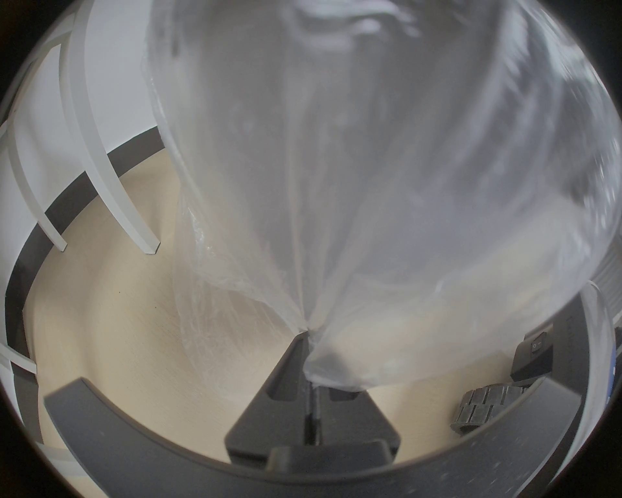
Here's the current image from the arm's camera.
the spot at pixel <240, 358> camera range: 15.7 cm.
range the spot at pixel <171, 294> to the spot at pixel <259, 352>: 14.6 cm.
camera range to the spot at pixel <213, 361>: 15.3 cm.
